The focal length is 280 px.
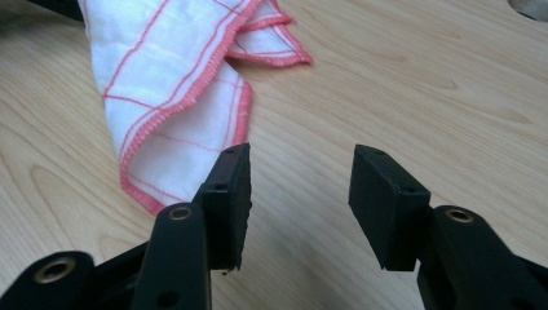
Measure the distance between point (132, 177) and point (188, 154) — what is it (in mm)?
31

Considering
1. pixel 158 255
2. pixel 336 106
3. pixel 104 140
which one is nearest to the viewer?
pixel 158 255

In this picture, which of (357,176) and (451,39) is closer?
(357,176)

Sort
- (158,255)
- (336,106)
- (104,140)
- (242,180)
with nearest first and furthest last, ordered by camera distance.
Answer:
1. (158,255)
2. (242,180)
3. (104,140)
4. (336,106)

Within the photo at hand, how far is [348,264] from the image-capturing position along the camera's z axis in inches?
5.22

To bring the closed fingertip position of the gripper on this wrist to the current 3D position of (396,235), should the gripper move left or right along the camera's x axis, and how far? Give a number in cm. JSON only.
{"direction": "right", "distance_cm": 2.3}

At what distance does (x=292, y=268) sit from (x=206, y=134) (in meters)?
0.09

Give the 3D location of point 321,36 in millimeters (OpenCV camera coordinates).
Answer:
(38, -95, 226)

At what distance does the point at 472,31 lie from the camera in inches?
9.63

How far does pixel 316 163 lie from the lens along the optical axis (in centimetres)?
16.1

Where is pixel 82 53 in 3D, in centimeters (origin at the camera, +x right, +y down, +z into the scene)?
(-13.6, -7.2, 19.7)

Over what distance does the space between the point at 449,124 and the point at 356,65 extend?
76 mm

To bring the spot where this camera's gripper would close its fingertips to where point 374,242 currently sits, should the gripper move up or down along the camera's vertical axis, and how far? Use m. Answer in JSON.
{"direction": "down", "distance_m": 0.019}

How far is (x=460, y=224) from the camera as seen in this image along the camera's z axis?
64 mm

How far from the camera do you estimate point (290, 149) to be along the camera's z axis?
16.5cm

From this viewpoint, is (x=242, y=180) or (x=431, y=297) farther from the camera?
(x=242, y=180)

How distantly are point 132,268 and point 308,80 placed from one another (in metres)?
0.17

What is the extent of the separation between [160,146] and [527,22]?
1.099 ft

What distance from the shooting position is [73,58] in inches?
7.65

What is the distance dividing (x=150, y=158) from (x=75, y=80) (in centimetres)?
8.5

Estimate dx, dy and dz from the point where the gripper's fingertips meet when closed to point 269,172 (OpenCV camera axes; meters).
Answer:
(-0.011, 0.003, 0.043)

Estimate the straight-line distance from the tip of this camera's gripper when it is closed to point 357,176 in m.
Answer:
0.03

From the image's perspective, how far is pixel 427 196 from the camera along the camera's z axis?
0.07 meters

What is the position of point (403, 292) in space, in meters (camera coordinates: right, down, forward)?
(0.060, 0.063, 0.127)

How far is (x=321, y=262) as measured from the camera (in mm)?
132

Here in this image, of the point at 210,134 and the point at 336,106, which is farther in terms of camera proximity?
the point at 336,106

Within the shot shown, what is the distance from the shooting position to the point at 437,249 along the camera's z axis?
0.06 m
